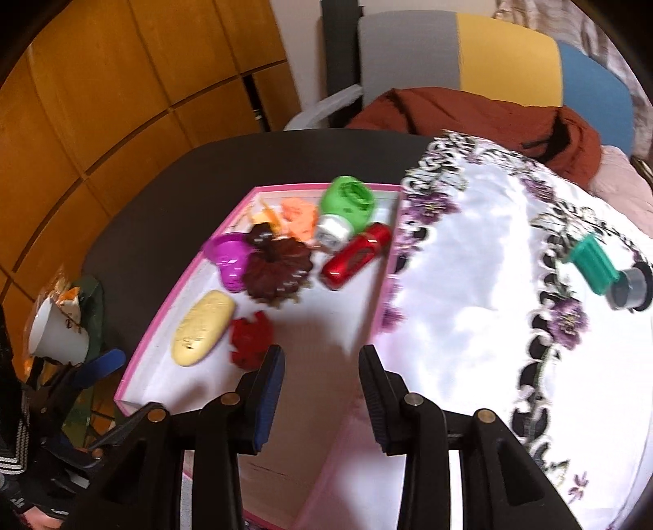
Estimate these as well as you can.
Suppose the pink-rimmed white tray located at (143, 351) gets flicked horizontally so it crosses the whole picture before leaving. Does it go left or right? right
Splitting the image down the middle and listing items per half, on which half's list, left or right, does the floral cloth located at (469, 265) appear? right
